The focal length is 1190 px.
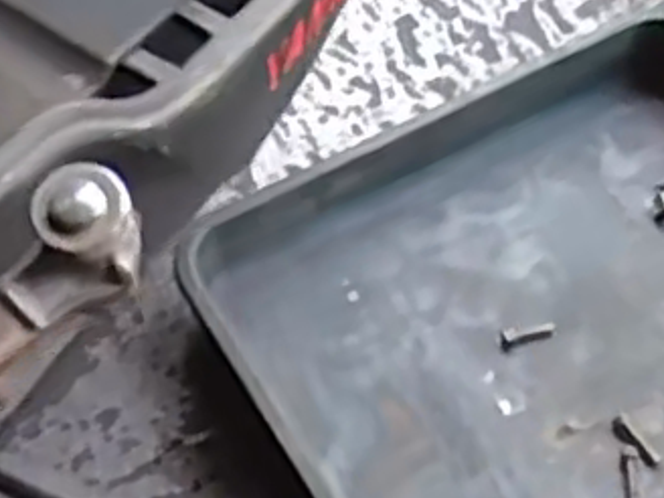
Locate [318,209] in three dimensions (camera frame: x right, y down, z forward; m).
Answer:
(-0.007, -0.022, 0.660)

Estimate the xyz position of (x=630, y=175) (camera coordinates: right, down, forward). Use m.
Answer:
(0.178, -0.044, 0.710)

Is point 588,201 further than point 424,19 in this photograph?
No

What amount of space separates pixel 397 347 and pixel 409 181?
0.102 meters

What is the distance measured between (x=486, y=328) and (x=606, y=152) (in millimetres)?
143

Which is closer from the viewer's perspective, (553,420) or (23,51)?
(23,51)

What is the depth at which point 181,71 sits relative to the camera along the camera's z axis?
264mm

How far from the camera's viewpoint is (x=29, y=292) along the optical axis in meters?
0.226

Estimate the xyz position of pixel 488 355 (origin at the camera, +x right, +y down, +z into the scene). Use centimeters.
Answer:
(8.5, 5.7, 65.0)

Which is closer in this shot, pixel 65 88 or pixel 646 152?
pixel 65 88

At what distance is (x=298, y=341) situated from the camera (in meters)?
0.643

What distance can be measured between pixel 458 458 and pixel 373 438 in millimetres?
44

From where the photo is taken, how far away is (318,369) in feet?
2.088

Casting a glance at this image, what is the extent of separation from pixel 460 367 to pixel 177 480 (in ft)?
0.526

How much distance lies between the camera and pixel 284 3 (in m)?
0.286

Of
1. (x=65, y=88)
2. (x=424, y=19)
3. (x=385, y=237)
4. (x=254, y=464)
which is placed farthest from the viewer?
(x=424, y=19)

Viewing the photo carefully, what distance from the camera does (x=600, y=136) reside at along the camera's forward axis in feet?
2.372

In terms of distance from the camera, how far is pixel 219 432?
62.0cm

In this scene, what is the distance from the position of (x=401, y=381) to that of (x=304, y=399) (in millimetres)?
53

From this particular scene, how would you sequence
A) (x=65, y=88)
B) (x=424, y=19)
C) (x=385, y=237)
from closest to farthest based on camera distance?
1. (x=65, y=88)
2. (x=385, y=237)
3. (x=424, y=19)

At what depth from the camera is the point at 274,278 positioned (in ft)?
2.145

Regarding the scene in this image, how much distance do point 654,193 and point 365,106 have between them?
0.598 feet

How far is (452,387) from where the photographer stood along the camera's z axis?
2.098ft
